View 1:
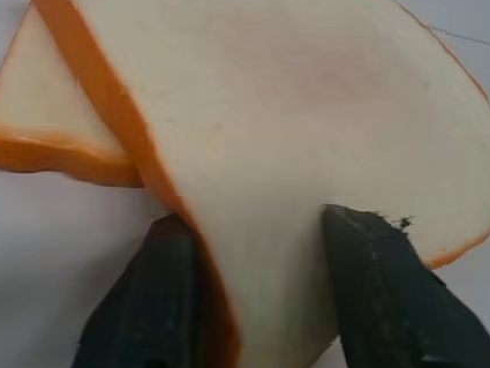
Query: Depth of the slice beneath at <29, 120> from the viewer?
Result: About 3.7 in from the camera.
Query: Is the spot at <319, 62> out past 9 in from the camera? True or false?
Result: false
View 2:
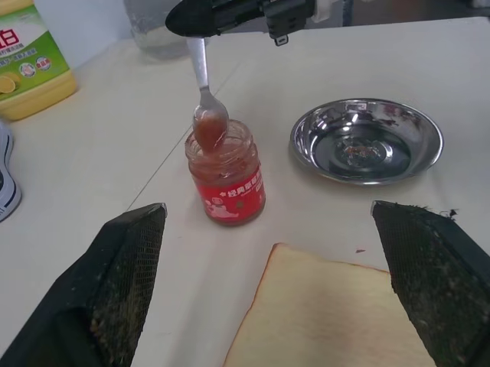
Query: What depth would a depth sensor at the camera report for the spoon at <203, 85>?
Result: I'd estimate 8.8 in.
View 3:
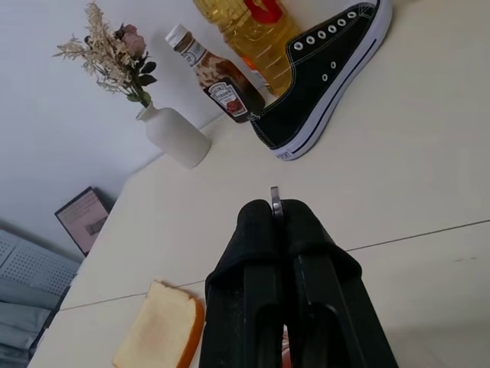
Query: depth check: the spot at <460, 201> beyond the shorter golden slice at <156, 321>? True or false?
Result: false
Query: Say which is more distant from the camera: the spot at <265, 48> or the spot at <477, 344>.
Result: The spot at <265, 48> is the more distant one.
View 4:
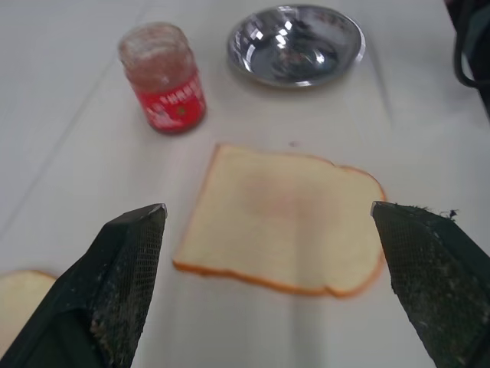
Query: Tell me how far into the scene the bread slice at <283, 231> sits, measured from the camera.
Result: 8.3 in.
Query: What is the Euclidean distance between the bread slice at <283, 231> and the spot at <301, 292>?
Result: Looks like 1.6 in.
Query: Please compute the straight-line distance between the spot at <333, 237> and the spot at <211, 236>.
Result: About 3.3 in apart.
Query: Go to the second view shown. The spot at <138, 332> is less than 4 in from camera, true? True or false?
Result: true
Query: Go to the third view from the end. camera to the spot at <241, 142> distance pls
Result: That's 9.3 in.
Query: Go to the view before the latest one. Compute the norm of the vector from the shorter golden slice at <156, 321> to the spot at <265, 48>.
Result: ~15.8 in
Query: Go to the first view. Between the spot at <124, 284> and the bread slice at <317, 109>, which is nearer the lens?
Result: The spot at <124, 284> sits closer.
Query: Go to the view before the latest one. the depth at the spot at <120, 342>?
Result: Maybe 16.2 in.
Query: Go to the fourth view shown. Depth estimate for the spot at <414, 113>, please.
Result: Around 10.6 in.
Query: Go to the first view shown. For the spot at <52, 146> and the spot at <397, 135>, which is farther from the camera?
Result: The spot at <397, 135> is the farther one.
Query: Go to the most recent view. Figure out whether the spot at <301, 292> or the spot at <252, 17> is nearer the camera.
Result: The spot at <301, 292> is closest.
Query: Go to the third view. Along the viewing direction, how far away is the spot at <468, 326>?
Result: Somewhere near 6.8 in.
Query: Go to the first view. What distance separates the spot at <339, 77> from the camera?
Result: About 5.4 in from the camera.
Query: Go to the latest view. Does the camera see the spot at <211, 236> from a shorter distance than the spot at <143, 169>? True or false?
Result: true
